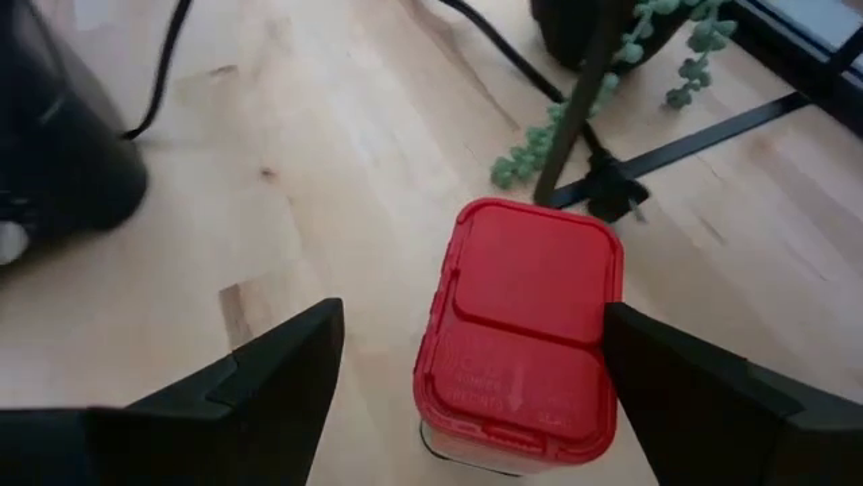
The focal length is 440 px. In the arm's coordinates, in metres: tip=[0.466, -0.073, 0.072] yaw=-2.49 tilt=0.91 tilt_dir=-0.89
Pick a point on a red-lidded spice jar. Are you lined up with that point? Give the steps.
Red-lidded spice jar: at (519, 324)
Spot straight below the gripper: (475, 320)
Offset right in the image ≈ 0.010 m
Offset up in the image ≈ -0.004 m
Image right, in the arm's axes = (cos(yaw), sin(yaw)) = (cos(-2.49), sin(-2.49)) = (-0.795, -0.606)
Image up, in the arm's axes = (-sin(yaw), cos(yaw)) = (0.606, -0.795)
Move = offset right × image right + offset up × image up = 0.010 × (-0.795, -0.606) + (-0.004) × (0.606, -0.795) = (-0.010, -0.003) m
Target = tip + move = (0.466, -0.073) + (-0.010, -0.003) = (0.456, -0.076) m
Length of the move = √((-0.010)² + (-0.003)²) = 0.010 m
Lined up (within 0.02 m)? 0.010 < 0.02, so yes
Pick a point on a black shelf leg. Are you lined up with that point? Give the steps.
Black shelf leg: at (580, 123)
Spot straight below the gripper: (475, 320)
Offset right in the image ≈ 0.046 m
Offset up in the image ≈ 0.090 m
Image right, in the arm's axes = (cos(yaw), sin(yaw)) = (cos(-2.49), sin(-2.49)) = (-0.795, -0.606)
Image up, in the arm's axes = (-sin(yaw), cos(yaw)) = (0.606, -0.795)
Move = offset right × image right + offset up × image up = 0.046 × (-0.795, -0.606) + 0.090 × (0.606, -0.795) = (0.018, -0.099) m
Target = tip + move = (0.466, -0.073) + (0.018, -0.099) = (0.484, -0.172) m
Length of the move = √(0.018² + (-0.099)²) = 0.101 m
Lined up (within 0.02 m)? 0.101 ≥ 0.02, so no
